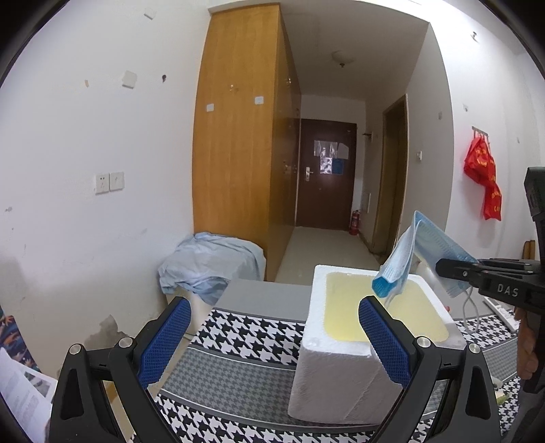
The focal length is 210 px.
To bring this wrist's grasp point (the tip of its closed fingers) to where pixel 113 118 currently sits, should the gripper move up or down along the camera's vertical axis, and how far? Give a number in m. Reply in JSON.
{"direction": "up", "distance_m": 0.578}

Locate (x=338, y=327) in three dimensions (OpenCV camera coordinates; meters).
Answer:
(0.106, 0.151, 0.315)

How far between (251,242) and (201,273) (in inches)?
18.01

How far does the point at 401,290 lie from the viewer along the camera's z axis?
0.466 ft

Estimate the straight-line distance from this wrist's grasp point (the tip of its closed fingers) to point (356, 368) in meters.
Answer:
0.109

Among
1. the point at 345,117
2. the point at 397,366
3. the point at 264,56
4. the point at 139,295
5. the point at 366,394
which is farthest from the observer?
the point at 345,117

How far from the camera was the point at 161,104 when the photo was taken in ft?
2.998

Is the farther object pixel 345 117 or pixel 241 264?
pixel 345 117

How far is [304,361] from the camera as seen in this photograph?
158 mm

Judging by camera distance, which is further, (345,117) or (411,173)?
(345,117)

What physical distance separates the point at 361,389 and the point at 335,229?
3.878 m

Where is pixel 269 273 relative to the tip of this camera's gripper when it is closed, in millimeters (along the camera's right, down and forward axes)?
(-39, 252, 1521)

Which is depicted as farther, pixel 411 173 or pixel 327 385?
pixel 411 173

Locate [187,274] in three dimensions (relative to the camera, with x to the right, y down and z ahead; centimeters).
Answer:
(-47.9, 20.9, 107.8)

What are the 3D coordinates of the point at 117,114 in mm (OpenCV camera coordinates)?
(-729, -570, 641)

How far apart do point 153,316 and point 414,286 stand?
1337mm

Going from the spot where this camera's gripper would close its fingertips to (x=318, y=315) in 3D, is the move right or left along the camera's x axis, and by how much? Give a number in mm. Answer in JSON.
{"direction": "right", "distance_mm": 45}

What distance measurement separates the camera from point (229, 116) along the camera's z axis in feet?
4.090

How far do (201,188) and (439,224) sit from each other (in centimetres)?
177.4

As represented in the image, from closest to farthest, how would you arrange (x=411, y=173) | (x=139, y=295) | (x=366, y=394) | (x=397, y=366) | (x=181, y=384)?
(x=397, y=366), (x=366, y=394), (x=181, y=384), (x=139, y=295), (x=411, y=173)

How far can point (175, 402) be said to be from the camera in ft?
0.678

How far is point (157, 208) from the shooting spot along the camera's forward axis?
1.086m

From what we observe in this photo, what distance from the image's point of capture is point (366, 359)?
0.142m

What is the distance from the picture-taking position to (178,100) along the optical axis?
1050mm

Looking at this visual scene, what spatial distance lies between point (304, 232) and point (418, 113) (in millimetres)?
2627

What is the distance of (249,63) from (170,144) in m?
0.805

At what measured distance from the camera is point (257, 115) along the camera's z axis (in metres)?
1.221
